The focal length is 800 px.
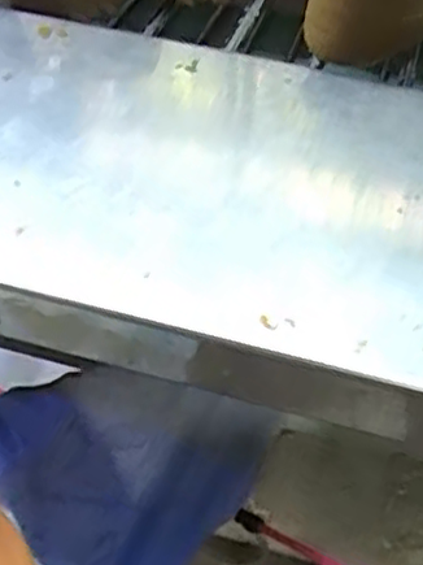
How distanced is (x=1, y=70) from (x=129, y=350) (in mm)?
236

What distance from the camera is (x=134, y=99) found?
513 millimetres

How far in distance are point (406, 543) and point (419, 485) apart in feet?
0.253

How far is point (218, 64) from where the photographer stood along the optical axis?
0.532 meters

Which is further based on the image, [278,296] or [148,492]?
[148,492]

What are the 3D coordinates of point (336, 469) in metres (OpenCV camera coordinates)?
(0.173, 0.255, 1.122)

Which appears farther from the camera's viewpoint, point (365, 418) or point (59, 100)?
point (59, 100)

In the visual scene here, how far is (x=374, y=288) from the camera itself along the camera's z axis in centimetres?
40.8

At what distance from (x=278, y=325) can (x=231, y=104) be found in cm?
18.2

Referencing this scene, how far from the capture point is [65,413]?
54.8 centimetres

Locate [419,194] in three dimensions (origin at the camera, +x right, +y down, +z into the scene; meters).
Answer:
(0.120, -0.051, 0.455)

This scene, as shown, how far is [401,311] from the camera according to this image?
1.320ft

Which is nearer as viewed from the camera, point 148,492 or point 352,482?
point 148,492

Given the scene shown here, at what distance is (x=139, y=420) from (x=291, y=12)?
955 millimetres

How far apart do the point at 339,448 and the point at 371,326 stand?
774 millimetres

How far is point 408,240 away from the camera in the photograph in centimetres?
43.2

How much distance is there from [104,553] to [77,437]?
74mm

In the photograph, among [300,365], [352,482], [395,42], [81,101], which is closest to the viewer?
[300,365]

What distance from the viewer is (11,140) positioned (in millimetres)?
479

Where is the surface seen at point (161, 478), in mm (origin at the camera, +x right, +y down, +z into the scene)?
(-32, 128, 549)

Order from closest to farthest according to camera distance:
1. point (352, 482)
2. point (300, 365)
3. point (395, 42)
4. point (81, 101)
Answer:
point (300, 365) < point (81, 101) < point (395, 42) < point (352, 482)

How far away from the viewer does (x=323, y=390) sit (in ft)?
1.279

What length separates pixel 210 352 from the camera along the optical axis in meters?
0.397
